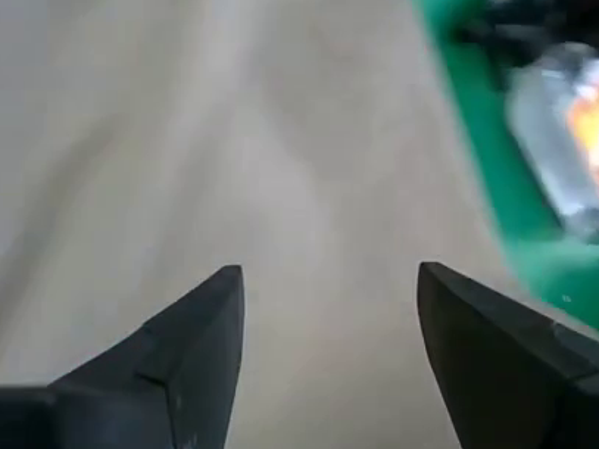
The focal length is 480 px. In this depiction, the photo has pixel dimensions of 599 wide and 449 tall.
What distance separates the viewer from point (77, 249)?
172 millimetres

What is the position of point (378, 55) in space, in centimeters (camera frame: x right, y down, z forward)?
(4.5, -9.5, 26.8)

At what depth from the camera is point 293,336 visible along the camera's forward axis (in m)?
0.231

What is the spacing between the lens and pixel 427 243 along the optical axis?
0.964 ft

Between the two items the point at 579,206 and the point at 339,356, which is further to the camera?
the point at 579,206

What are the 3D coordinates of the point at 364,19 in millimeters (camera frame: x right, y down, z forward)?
(36, -113, 262)

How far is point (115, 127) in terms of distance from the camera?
0.180 meters

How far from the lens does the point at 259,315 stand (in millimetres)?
220

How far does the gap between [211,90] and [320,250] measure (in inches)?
3.71

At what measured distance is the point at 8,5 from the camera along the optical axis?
0.158 m

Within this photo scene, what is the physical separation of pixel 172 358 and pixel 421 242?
0.243m

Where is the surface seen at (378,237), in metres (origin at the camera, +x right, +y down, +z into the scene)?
(0.044, 0.007, 0.268)

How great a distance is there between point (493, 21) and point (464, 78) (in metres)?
0.047

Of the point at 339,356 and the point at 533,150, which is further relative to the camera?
the point at 533,150

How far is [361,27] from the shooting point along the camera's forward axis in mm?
260

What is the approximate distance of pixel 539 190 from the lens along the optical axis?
37.9 cm

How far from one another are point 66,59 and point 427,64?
0.210 meters

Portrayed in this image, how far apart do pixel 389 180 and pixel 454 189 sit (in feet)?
0.203

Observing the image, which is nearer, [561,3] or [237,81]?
[237,81]

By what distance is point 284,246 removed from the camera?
0.229 m

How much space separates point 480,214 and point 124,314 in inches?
9.59
